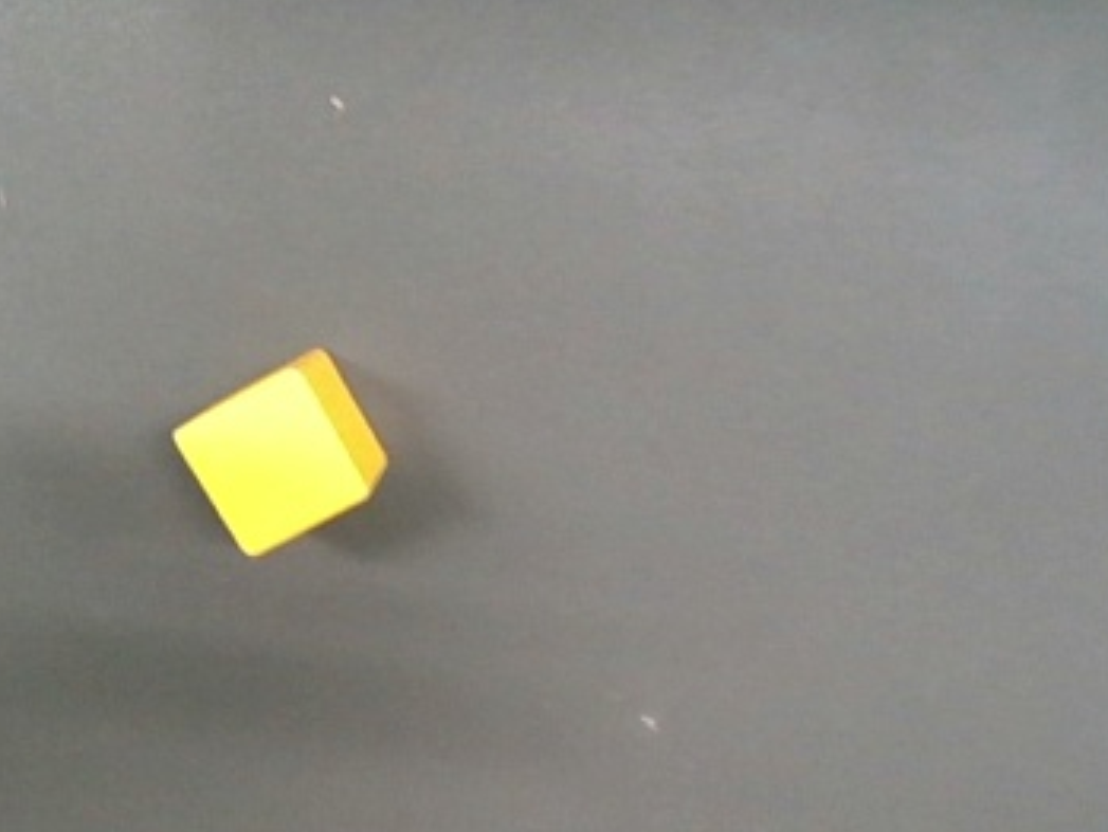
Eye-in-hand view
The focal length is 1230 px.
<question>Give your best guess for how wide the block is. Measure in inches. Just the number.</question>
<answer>2.5</answer>
